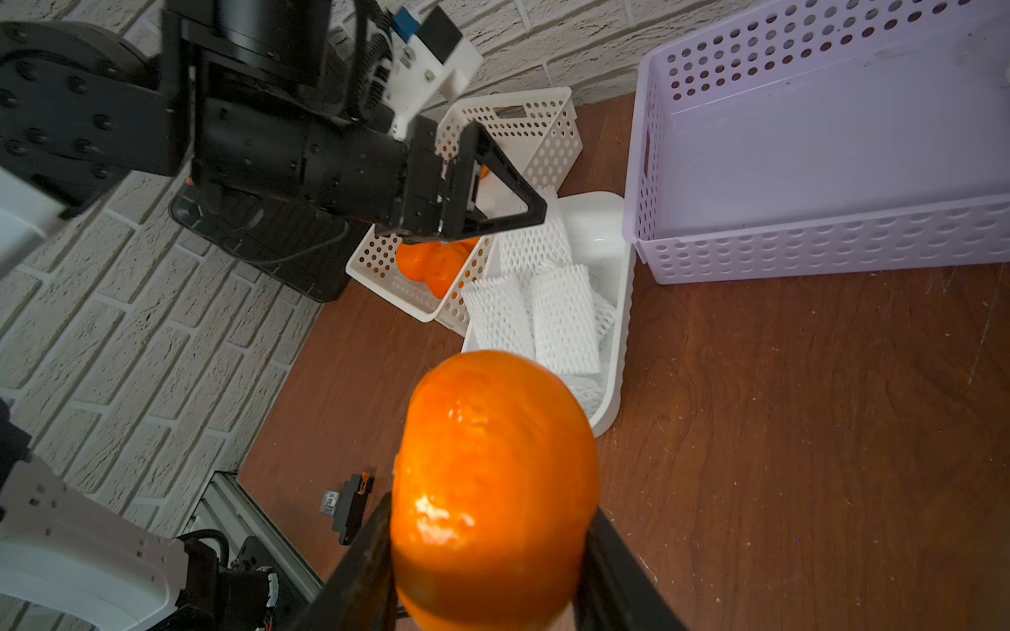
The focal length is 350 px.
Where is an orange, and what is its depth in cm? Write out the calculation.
Pixel: (496, 476)
Edge pixels: (392, 491), (597, 491)
Apparent span = 597 - 392 = 205 px
Actual span: about 4.3 cm
Depth = focal length * actual span / apparent span = 350 * 4.3 / 205 = 7.3 cm
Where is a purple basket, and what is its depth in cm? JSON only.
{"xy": [818, 154], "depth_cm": 32.8}
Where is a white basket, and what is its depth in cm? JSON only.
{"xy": [527, 119], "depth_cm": 52.5}
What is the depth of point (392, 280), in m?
0.608
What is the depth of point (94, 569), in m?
0.298
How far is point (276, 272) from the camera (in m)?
0.618
